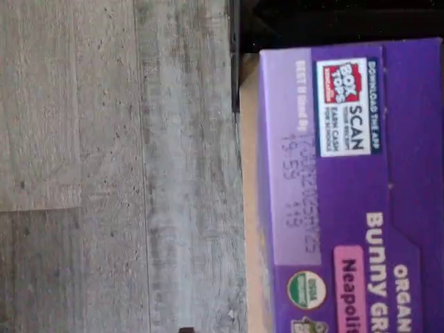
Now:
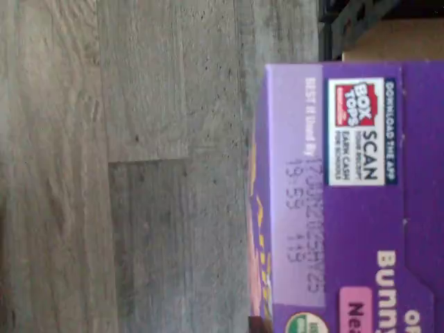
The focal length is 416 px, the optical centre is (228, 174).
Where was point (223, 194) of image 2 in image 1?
[121, 250]
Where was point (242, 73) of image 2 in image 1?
[145, 109]
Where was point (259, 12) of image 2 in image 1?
[164, 42]
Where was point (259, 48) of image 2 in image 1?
[164, 82]
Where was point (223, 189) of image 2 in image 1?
[122, 243]
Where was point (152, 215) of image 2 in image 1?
[37, 274]
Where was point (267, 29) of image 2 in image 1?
[173, 60]
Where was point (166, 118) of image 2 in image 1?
[56, 160]
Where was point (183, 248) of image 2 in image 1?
[73, 314]
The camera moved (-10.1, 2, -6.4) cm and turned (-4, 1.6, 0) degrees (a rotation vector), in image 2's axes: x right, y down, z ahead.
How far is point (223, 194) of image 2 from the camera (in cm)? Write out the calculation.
In image 1: (121, 250)
Lens distortion: small
With the camera's turn undone = (121, 250) rotated by (4, -1.6, 0) degrees = (110, 221)
Disparity in x = 110 - 223 = -113 px
Pixels from centre = 110 - 228 = -118 px
Depth = (focal length * move right - pixels from centre * move ahead) / disparity = (416 * (-10.1) - (-118) * (-6.4)) / (-113) = (-4201.6 - 755.2) / (-113) = -4956.8 / (-113) = 43.9 cm
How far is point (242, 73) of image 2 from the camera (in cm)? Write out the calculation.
In image 1: (145, 109)
Lens distortion: small
With the camera's turn undone = (145, 109) rotated by (4, -1.6, 0) degrees = (132, 78)
Disparity in x = 132 - 242 = -110 px
Pixels from centre = 132 - 228 = -96 px
Depth = (focal length * move right - pixels from centre * move ahead) / disparity = (416 * (-10.1) - (-96) * (-6.4)) / (-110) = (-4201.6 - 614.4) / (-110) = -4816 / (-110) = 43.8 cm
